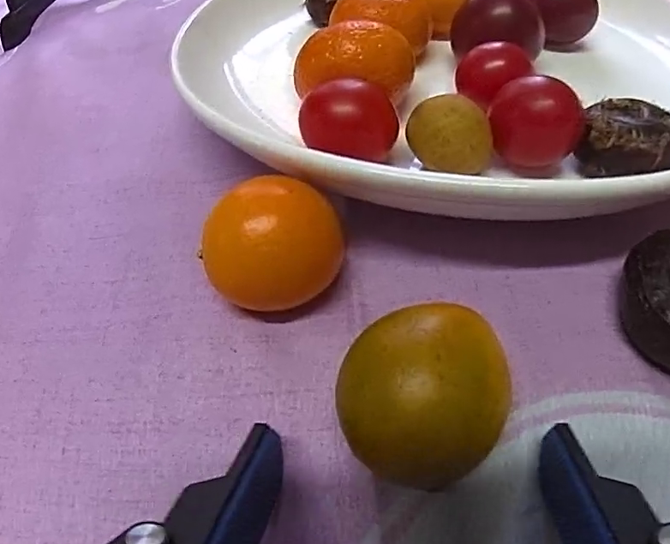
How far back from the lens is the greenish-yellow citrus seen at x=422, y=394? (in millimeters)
The camera is 98 millimeters from the greenish-yellow citrus seen at x=422, y=394.
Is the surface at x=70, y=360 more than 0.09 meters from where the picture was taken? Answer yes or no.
yes
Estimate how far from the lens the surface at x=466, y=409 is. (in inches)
The depth is 3.8 inches.
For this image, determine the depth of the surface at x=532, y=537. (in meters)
Depth: 0.103 meters.
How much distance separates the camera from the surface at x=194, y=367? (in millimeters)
It's 141 millimeters away.
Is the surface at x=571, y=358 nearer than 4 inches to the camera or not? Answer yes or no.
no
